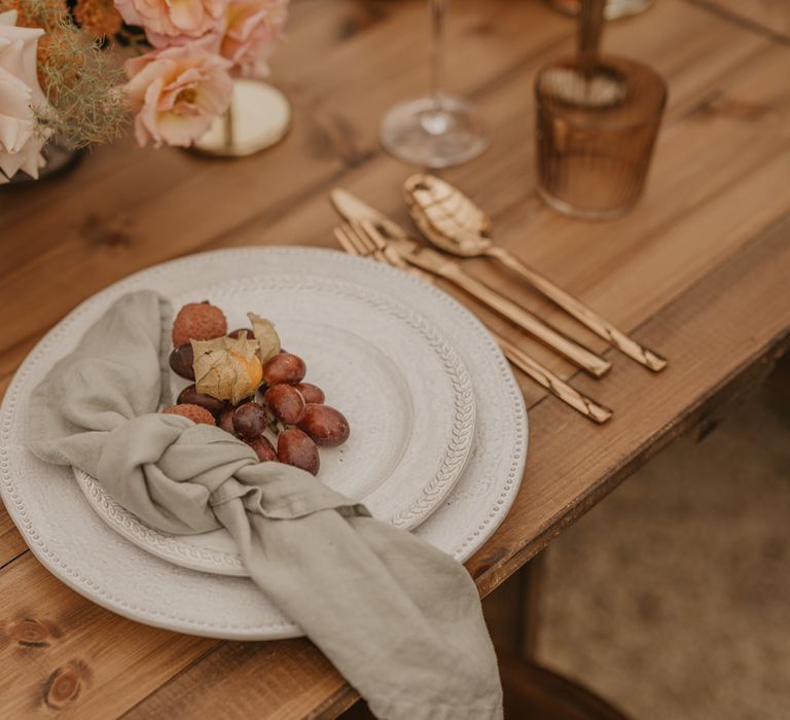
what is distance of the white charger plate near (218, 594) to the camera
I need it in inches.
About 28.4 in
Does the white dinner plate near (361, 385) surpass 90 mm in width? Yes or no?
Yes
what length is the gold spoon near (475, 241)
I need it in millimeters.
About 194 mm
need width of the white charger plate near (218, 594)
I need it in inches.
About 10.2 in
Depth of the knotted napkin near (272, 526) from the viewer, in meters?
About 0.720 m
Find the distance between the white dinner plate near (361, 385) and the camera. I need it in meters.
About 0.810 m
